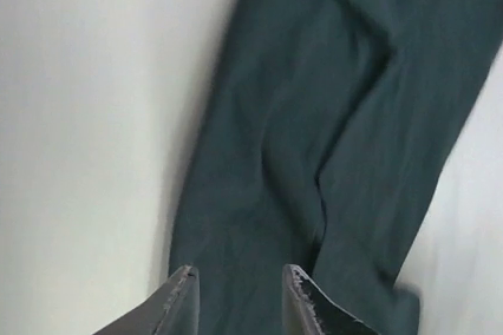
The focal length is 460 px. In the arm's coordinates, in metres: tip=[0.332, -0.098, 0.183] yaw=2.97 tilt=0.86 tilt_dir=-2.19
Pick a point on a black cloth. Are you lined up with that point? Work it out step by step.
Black cloth: at (365, 37)
Going straight down, the gripper lands at: (126, 219)
Gap right in the image ≈ 0.180 m
Gap up in the image ≈ 0.130 m
Image right, in the arm's axes = (cos(yaw), sin(yaw)) = (cos(2.97), sin(2.97)) = (-0.985, 0.171)
Image up, in the arm's axes = (-sin(yaw), cos(yaw)) = (-0.171, -0.985)
Move = gap right * image right + gap up * image up = 0.180 * (-0.985, 0.171) + 0.130 * (-0.171, -0.985) = (-0.200, -0.097) m
Goal = tip + move = (0.332, -0.098) + (-0.200, -0.097) = (0.132, -0.195) m
Length of the move = sqrt((-0.200)^2 + (-0.097)^2) = 0.222 m
Lined up (within 0.02 m)? 0.222 >= 0.02, so no
